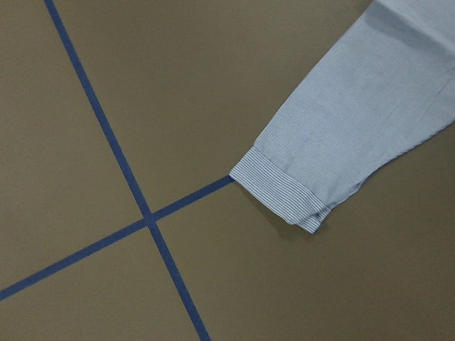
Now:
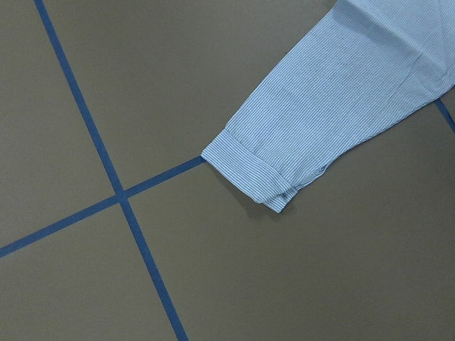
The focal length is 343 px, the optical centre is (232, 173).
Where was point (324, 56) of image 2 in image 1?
[357, 64]
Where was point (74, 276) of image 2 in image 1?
[105, 302]
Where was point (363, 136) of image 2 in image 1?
[400, 149]
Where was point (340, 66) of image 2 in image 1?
[373, 74]
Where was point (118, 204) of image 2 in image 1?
[146, 227]
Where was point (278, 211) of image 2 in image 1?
[312, 232]
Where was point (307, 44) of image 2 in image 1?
[337, 52]
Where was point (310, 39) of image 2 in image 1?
[341, 46]
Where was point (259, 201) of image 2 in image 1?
[292, 223]
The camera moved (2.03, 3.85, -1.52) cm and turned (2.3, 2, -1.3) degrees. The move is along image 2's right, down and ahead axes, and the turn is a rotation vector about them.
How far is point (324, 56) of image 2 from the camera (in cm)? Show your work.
Same point in image 1: (357, 64)
Lens distortion: small
Corrected for the turn = (357, 64) rotated by (-2.3, -2, 1.3) degrees = (344, 83)
Parallax in y = 83 - 56 = 27 px
Pixels from centre = 83 - 173 = -90 px
Depth = (focal length × move down - pixels from centre × move ahead) / parallax = (343 × 3.85 - (-90) × (-1.52)) / 27 = (1320.55 - 136.8) / 27 = 1183.75 / 27 = 43.8 cm
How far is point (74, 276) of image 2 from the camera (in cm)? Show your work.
Same point in image 1: (105, 302)
Lens distortion: small
Corrected for the turn = (105, 302) rotated by (-2.3, -2, 1.3) degrees = (86, 317)
Parallax in y = 317 - 276 = 41 px
Pixels from centre = 317 - 173 = 144 px
Depth = (focal length × move down - pixels from centre × move ahead) / parallax = (343 × 3.85 - 144 × (-1.52)) / 41 = (1320.55 - (-218.88)) / 41 = 1539.43 / 41 = 37.5 cm
